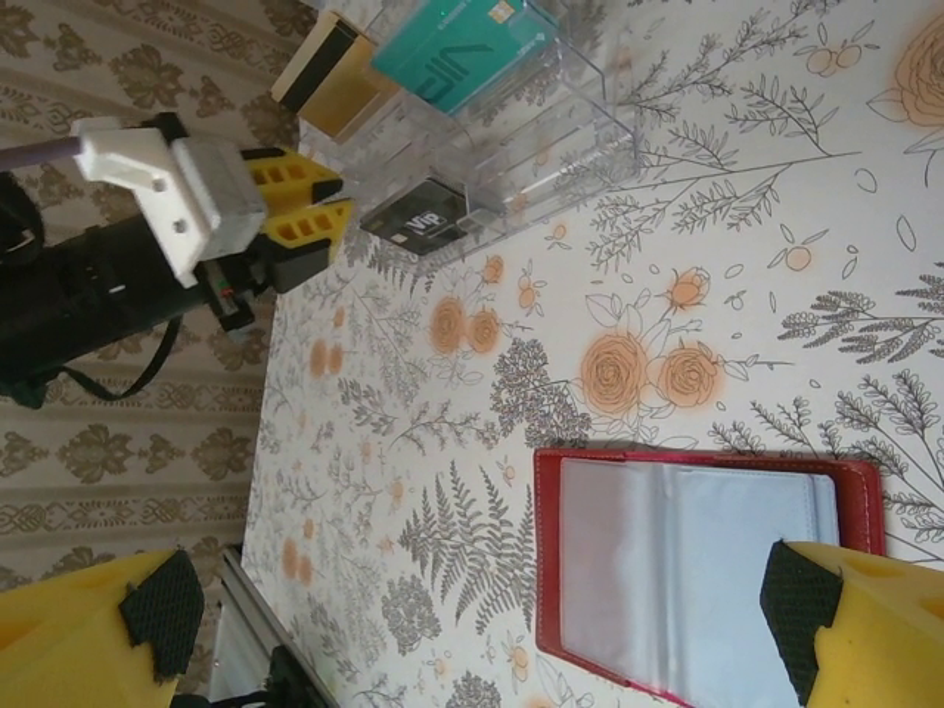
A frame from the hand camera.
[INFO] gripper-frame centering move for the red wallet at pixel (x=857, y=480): Right by 5.1 inches / down by 2.0 inches.
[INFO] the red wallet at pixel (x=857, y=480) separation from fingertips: 6.5 inches.
